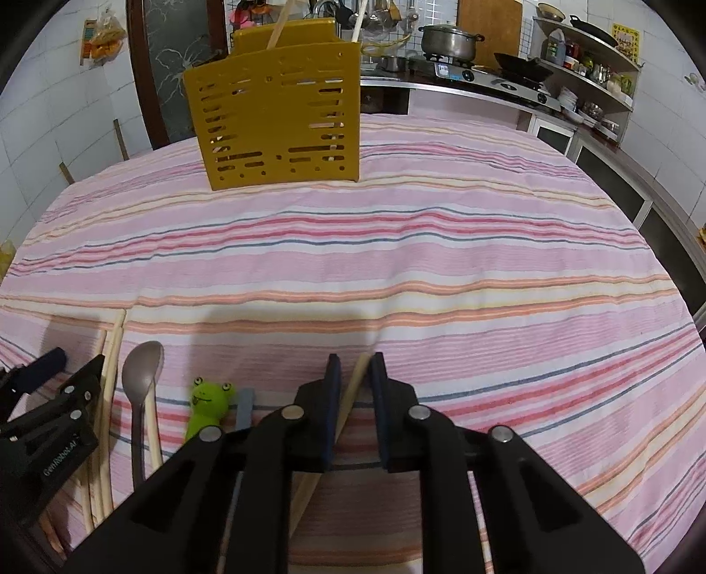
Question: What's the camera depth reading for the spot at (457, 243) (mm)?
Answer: 178 millimeters.

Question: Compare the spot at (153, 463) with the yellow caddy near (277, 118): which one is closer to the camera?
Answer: The spot at (153, 463).

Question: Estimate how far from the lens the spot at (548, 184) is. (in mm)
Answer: 249 millimeters.

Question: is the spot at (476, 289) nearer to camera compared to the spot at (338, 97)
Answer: Yes.

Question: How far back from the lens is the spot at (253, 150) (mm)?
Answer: 210 millimeters.

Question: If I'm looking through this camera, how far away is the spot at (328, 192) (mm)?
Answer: 218 millimeters.

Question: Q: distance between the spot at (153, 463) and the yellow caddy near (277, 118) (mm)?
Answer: 254 millimeters.

